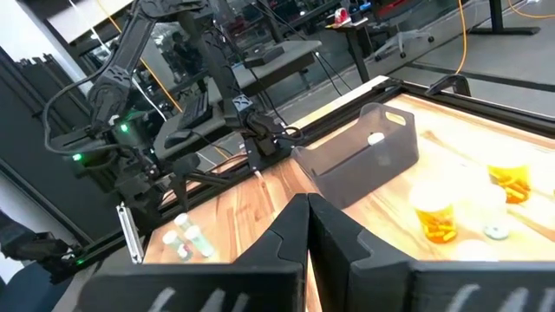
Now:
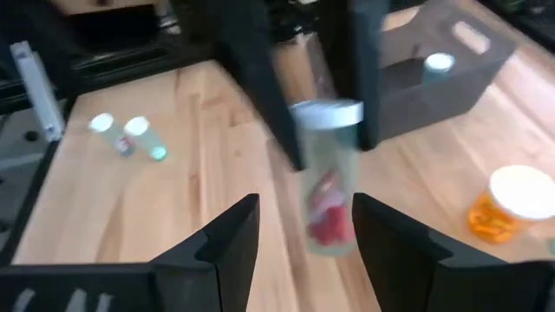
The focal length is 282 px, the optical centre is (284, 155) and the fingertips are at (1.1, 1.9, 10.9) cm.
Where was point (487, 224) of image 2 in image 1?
[436, 230]
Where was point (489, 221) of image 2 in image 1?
[437, 228]
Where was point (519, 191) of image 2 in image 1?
[429, 195]
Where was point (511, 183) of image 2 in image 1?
[423, 192]
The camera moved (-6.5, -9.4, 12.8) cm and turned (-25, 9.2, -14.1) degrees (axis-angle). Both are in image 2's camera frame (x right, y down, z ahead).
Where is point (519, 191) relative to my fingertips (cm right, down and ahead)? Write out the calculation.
Same point in image 1: (429, 195)
Lens distortion: small
With the camera's turn undone = (429, 195) rotated by (25, -9.2, 14.1) degrees = (378, 99)
Shift in x = 378 - 519 = -141 px
Pixels from centre = 378 - 284 = 94 px
Depth = (focal length * move right - pixels from centre * move ahead) / shift = (282 * (-6.5) - 94 * 12.8) / (-141) = (-1833 - 1203.2) / (-141) = -3036.2 / (-141) = 21.5 cm
Right of the camera ~ 18.2 cm
Down from the camera ~ 2.7 cm
Offset = (right, down, depth) - fingertips = (18.2, 2.7, 21.5) - (1.1, 1.9, 10.9) = (17.1, 0.8, 10.6) cm
Between the fingers? no
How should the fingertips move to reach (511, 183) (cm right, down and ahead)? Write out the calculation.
Same point in image 1: (423, 192)
Lens distortion: small
With the camera's turn undone = (423, 192) rotated by (25, -9.2, 14.1) degrees = (374, 95)
Shift in x = 374 - 511 = -137 px
Pixels from centre = 374 - 284 = 90 px
Depth = (focal length * move right - pixels from centre * move ahead) / shift = (282 * (-6.5) - 90 * 12.8) / (-137) = (-1833 - 1152) / (-137) = -2985 / (-137) = 21.8 cm
Right of the camera ~ 17.8 cm
Down from the camera ~ 2.2 cm
Offset = (right, down, depth) - fingertips = (17.8, 2.2, 21.8) - (1.1, 1.9, 10.9) = (16.7, 0.3, 10.9) cm
Between the fingers? no
